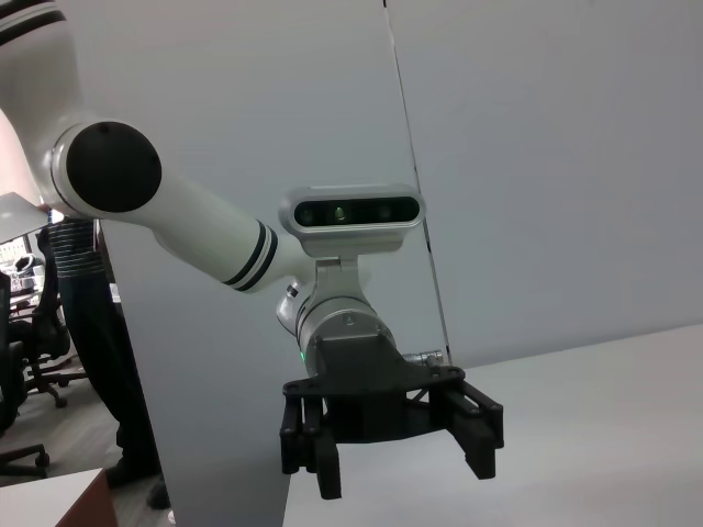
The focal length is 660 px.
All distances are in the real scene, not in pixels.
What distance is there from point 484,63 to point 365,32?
15.4 centimetres

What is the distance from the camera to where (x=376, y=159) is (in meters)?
0.856

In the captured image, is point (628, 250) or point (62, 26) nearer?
point (62, 26)

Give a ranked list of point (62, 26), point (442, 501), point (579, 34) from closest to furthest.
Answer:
point (62, 26) < point (442, 501) < point (579, 34)

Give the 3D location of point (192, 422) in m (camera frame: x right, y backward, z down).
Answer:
(-0.226, -0.907, 0.214)

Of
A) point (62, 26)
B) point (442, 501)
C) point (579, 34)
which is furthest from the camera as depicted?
point (579, 34)

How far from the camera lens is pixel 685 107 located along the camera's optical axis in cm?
83.8

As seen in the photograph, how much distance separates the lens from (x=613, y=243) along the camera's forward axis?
0.875 meters

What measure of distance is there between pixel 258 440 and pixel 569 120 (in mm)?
588

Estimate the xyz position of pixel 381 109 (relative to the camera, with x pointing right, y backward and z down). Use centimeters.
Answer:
(2.9, -84.5, -19.8)

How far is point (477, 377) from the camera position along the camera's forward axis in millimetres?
862

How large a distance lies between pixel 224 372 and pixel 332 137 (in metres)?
0.343

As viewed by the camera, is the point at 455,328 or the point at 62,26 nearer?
the point at 62,26

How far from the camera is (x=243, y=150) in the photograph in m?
0.857

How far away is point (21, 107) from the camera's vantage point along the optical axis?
426mm

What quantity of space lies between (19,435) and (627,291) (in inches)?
144.57

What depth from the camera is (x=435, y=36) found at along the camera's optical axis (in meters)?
0.829

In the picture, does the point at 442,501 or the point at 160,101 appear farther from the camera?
the point at 160,101

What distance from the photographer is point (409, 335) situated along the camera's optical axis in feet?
2.938

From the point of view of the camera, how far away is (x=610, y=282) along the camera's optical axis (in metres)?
0.886

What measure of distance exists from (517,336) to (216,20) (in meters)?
0.561

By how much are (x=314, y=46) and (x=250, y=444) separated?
532 mm

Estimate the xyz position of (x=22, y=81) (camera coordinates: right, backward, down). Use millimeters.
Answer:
(-210, -419, -114)
